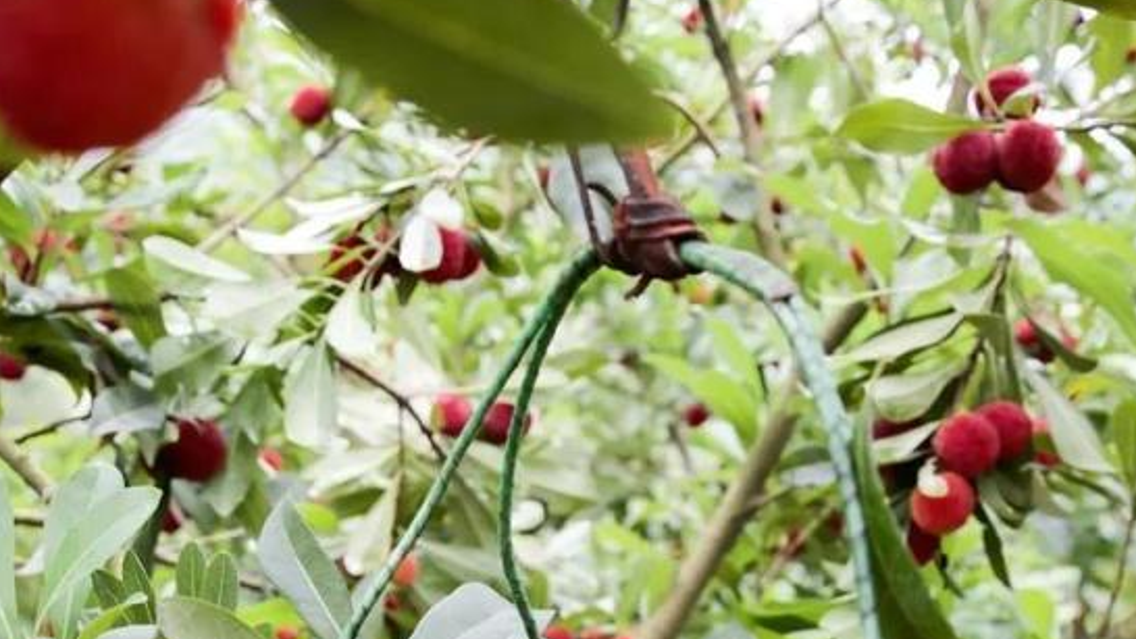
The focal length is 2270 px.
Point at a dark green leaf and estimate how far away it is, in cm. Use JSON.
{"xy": [429, 21], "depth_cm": 26.1}
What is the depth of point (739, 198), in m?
0.865
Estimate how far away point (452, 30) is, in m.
0.261
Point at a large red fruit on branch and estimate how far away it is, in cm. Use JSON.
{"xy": [88, 15], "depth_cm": 24.9}
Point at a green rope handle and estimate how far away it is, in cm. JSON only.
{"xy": [379, 590], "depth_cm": 45.0}
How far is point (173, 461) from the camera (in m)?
0.761
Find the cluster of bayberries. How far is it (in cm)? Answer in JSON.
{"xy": [1003, 146], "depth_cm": 76.1}
